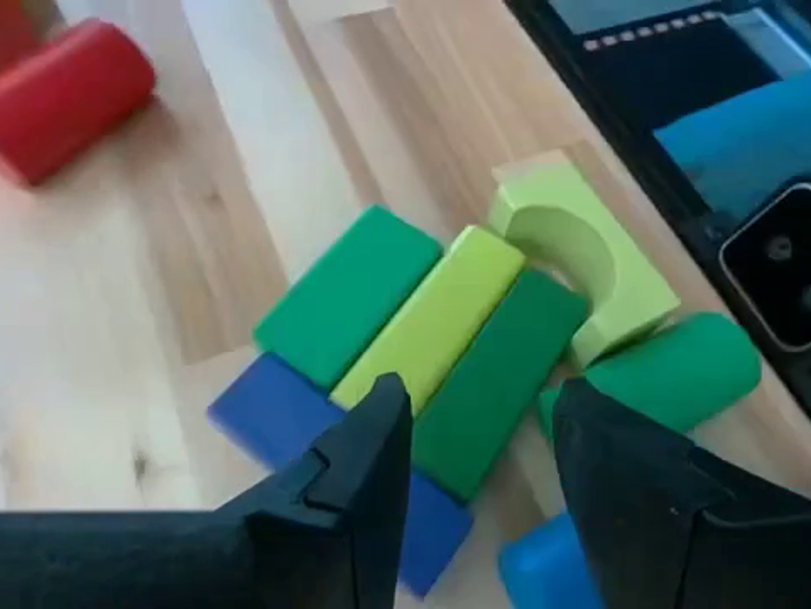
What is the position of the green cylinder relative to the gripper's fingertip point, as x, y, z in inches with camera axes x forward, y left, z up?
(1.7, -2.3, 0.1)
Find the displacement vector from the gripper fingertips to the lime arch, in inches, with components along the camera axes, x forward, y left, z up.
(2.5, -1.6, 1.4)
